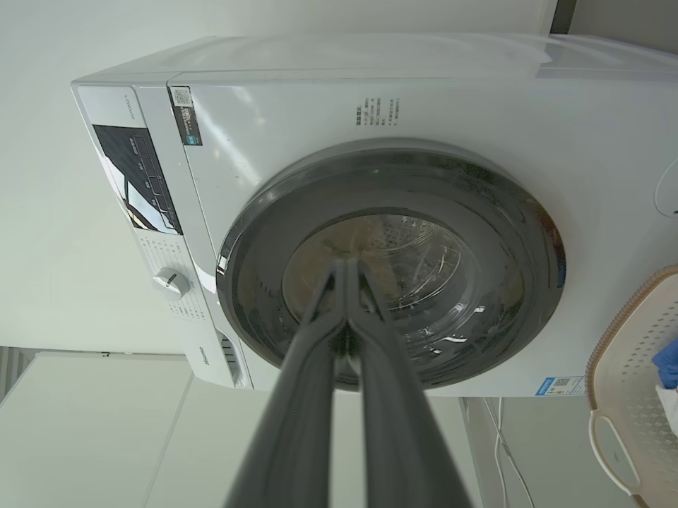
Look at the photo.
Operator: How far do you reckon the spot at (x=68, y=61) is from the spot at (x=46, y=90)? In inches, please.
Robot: The spot at (x=68, y=61) and the spot at (x=46, y=90) are 5.2 inches apart.
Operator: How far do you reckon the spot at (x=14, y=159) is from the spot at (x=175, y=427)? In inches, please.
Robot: The spot at (x=14, y=159) and the spot at (x=175, y=427) are 48.0 inches apart.
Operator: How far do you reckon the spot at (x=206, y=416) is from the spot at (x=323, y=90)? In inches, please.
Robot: The spot at (x=206, y=416) and the spot at (x=323, y=90) are 63.3 inches apart.
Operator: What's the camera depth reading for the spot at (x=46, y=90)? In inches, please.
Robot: In this image, the depth of the spot at (x=46, y=90) is roughly 38.8 inches.
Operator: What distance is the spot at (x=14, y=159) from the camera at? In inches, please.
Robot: The depth of the spot at (x=14, y=159) is 44.6 inches.
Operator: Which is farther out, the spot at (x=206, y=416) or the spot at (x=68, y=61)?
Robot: Of the spot at (x=206, y=416) and the spot at (x=68, y=61), the one with the larger depth is the spot at (x=206, y=416).
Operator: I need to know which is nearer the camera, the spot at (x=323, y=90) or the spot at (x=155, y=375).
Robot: Depth-wise, of the spot at (x=323, y=90) and the spot at (x=155, y=375), the nearer is the spot at (x=323, y=90).
